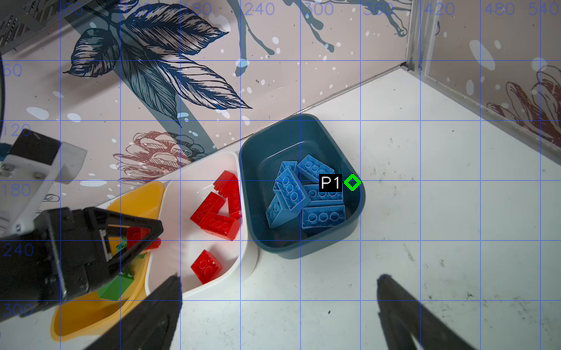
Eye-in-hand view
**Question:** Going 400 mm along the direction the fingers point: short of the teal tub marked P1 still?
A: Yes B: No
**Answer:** B: No

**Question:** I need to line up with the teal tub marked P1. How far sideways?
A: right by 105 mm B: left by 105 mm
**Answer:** A: right by 105 mm

